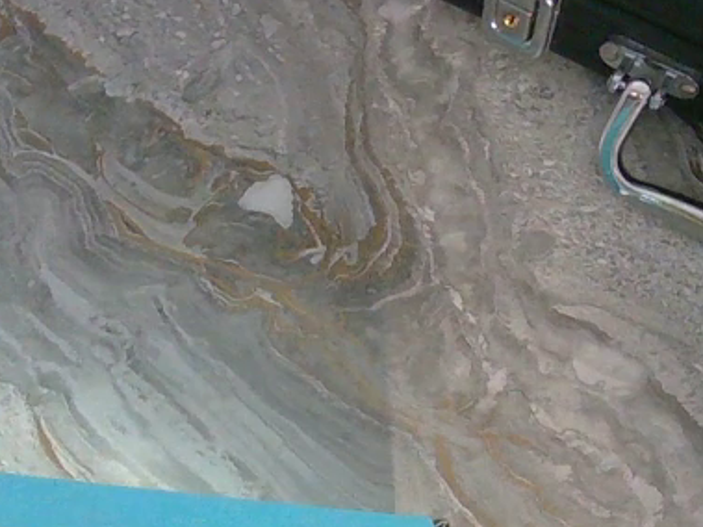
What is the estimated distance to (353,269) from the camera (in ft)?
0.847

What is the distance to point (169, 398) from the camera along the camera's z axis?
24.9 cm

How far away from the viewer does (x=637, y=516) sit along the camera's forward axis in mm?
216

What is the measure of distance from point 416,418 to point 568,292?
2.70 inches

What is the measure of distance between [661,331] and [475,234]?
7.2cm

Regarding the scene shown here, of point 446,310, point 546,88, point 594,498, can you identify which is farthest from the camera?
point 546,88

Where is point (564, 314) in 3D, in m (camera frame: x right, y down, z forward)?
(0.073, 0.017, 0.243)

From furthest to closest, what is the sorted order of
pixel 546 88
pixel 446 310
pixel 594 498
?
pixel 546 88
pixel 446 310
pixel 594 498

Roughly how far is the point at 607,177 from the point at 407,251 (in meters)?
0.075

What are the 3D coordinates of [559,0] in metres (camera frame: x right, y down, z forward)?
(0.069, -0.087, 0.242)

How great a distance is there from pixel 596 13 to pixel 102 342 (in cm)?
20.0

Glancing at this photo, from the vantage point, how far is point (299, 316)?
0.254 meters

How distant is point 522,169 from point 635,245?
49mm

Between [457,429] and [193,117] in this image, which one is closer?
[457,429]

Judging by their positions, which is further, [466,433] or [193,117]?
[193,117]

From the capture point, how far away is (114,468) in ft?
0.793

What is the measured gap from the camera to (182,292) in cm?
26.2

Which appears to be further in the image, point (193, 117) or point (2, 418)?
point (193, 117)

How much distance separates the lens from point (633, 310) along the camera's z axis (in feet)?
0.790

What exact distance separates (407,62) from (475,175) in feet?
0.181

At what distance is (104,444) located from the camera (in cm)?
24.5

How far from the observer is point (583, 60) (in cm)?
26.3

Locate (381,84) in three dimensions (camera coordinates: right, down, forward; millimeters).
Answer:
(12, -68, 285)
